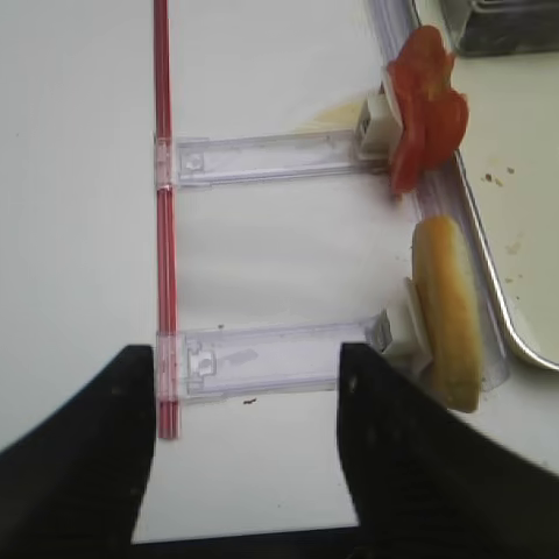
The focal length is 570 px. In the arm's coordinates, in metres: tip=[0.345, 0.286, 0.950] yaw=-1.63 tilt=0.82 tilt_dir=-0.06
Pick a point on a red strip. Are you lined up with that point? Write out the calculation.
Red strip: pixel (163, 210)
Going straight down, the gripper lands at: (245, 470)
Offset right in the picture: about -0.051 m
Offset up in the picture: about 0.157 m
Picture right, in the arm's axes = (cos(yaw), sin(yaw)) = (cos(-1.63), sin(-1.63)) = (-0.059, -0.998)
Picture up, in the arm's axes = (-sin(yaw), cos(yaw)) = (0.998, -0.059)
Move = offset right * picture right + offset up * picture up = -0.051 * (-0.059, -0.998) + 0.157 * (0.998, -0.059) = (0.160, 0.042) m
New position = tip + move = (0.345, 0.286) + (0.160, 0.042) = (0.505, 0.328) m
Distance to move = sqrt(0.160^2 + 0.042^2) = 0.165 m
Lined up (within 0.02 m)? 0.165 >= 0.02, so no
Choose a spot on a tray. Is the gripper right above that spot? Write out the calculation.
Tray: pixel (544, 233)
Going straight down, the gripper lands at: (245, 470)
Offset right in the picture: about 0.184 m
Offset up in the picture: about 0.134 m
Picture right, in the arm's axes = (cos(yaw), sin(yaw)) = (cos(-1.63), sin(-1.63)) = (-0.059, -0.998)
Picture up, in the arm's axes = (-sin(yaw), cos(yaw)) = (0.998, -0.059)
Move = offset right * picture right + offset up * picture up = 0.184 * (-0.059, -0.998) + 0.134 * (0.998, -0.059) = (0.123, -0.192) m
New position = tip + move = (0.345, 0.286) + (0.123, -0.192) = (0.468, 0.094) m
Distance to move = sqrt(0.123^2 + (-0.192)^2) = 0.228 m
Lined up (within 0.02 m)? 0.228 >= 0.02, so no
